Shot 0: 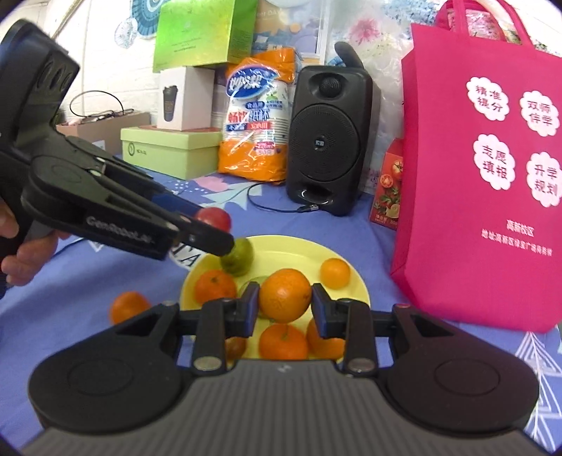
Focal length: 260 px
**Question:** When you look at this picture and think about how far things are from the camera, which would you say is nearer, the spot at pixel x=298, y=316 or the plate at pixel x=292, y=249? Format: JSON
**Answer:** {"estimate": "spot at pixel x=298, y=316"}

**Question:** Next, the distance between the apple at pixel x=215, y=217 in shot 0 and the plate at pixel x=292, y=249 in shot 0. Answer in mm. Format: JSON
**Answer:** {"estimate_mm": 145}

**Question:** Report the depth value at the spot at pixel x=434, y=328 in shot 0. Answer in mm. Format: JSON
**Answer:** {"estimate_mm": 71}

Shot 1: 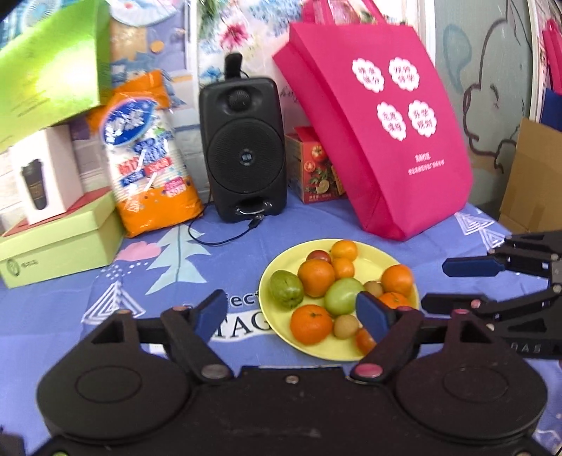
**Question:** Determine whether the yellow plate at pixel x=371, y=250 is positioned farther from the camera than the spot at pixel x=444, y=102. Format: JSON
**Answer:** {"estimate": false}

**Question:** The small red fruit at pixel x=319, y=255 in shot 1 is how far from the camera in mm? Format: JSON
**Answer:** {"estimate_mm": 322}

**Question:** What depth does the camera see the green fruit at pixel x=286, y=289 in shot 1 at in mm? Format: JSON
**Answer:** {"estimate_mm": 268}

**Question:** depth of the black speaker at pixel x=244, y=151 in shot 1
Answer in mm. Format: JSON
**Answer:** {"estimate_mm": 375}

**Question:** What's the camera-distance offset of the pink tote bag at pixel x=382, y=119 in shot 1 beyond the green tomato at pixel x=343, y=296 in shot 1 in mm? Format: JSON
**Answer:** {"estimate_mm": 122}

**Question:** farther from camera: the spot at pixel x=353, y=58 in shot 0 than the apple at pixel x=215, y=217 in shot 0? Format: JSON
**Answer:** {"estimate": true}

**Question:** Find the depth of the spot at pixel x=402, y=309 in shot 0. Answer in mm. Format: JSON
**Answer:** {"estimate_mm": 84}

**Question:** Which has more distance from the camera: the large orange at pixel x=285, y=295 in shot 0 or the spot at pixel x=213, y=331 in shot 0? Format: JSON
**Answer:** {"estimate": "large orange at pixel x=285, y=295 in shot 0"}

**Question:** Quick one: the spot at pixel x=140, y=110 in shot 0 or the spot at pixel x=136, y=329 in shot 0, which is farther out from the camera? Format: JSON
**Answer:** {"estimate": "spot at pixel x=140, y=110 in shot 0"}

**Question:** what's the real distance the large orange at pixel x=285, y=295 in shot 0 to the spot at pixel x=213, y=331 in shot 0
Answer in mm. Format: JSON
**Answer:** {"estimate_mm": 57}

